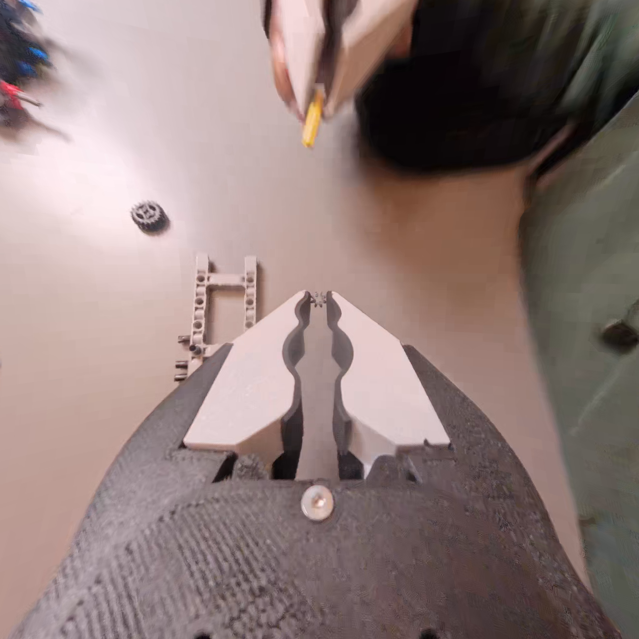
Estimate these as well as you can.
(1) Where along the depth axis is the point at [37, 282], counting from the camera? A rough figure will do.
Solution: 7 inches
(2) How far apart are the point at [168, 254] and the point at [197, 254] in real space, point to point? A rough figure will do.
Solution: 1 inch
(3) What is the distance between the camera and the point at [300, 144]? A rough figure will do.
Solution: 9 inches
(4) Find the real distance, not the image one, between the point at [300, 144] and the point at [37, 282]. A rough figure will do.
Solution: 9 inches
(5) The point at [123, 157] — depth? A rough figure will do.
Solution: 8 inches
